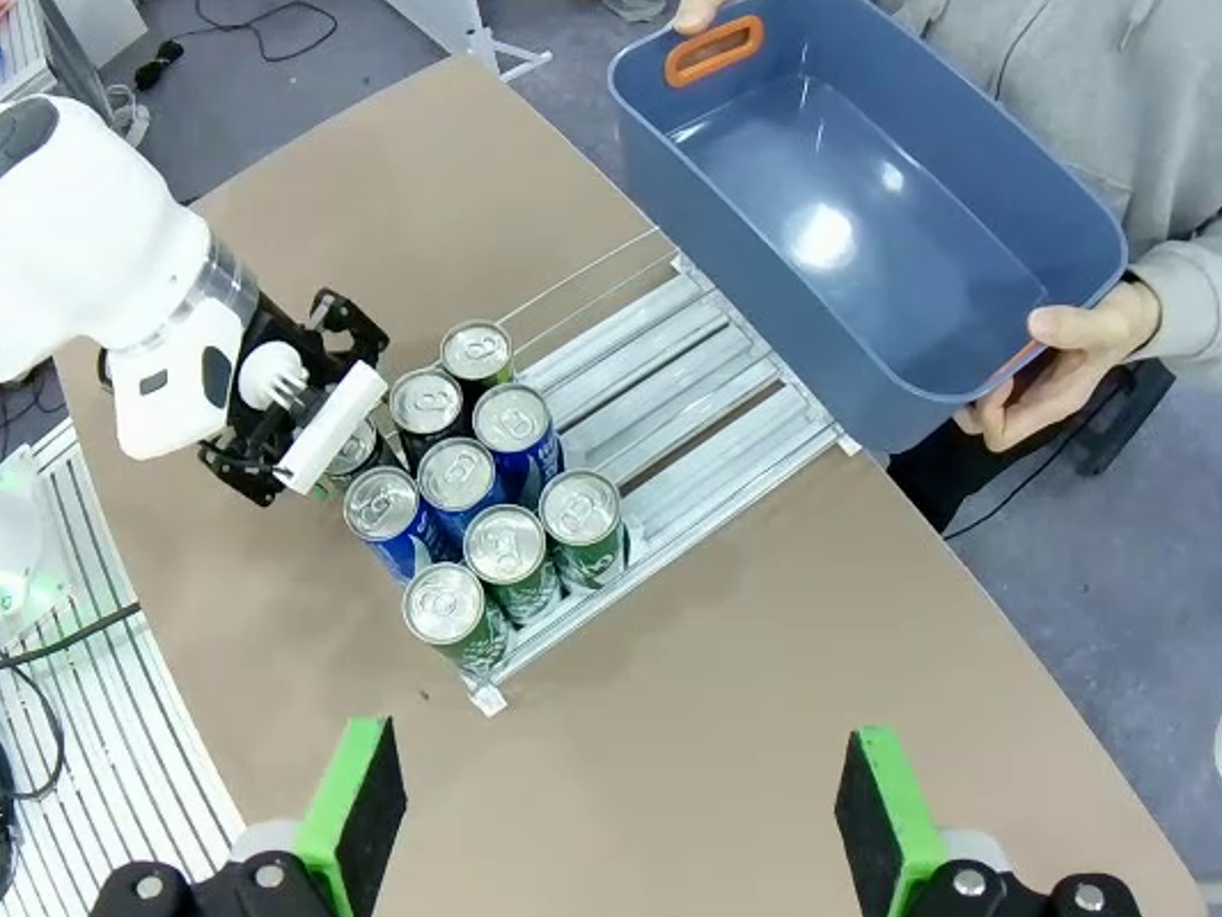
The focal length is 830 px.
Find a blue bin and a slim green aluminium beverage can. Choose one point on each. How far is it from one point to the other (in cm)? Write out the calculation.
Blue bin: pixel (886, 223), depth ≈ 50.9 cm
Slim green aluminium beverage can: pixel (578, 498), depth ≈ 52.0 cm
Difference in the image plane ≈ 27.6 cm
Depth difference = 52.0 - 50.9 = 1.1 cm
Distance = √(difference in the image plane² + depth difference²) = √(27.6² + 1.1²) = 27.6 cm
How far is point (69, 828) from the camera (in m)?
0.712
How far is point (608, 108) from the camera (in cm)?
194.4
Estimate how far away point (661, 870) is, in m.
0.567
